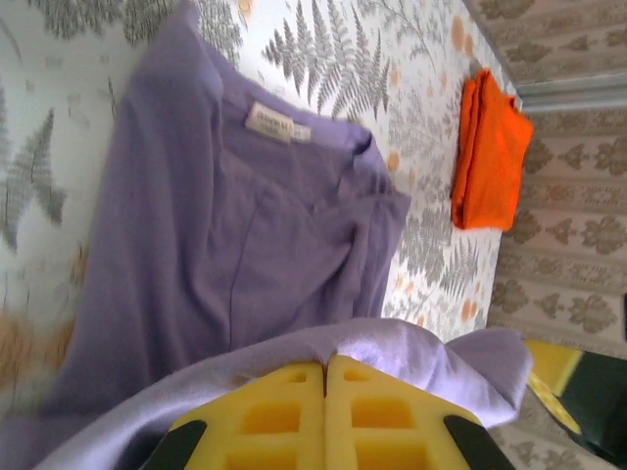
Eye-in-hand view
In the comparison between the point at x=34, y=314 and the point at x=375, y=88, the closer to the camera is the point at x=34, y=314.
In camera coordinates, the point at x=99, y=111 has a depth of 176 millimetres.
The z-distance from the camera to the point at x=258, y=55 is 242 millimetres.
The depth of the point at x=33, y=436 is 169 millimetres.
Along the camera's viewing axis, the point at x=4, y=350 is 161 millimetres out.
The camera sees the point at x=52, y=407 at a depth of 176 millimetres.
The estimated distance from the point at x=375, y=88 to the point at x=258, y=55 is 139 millimetres.
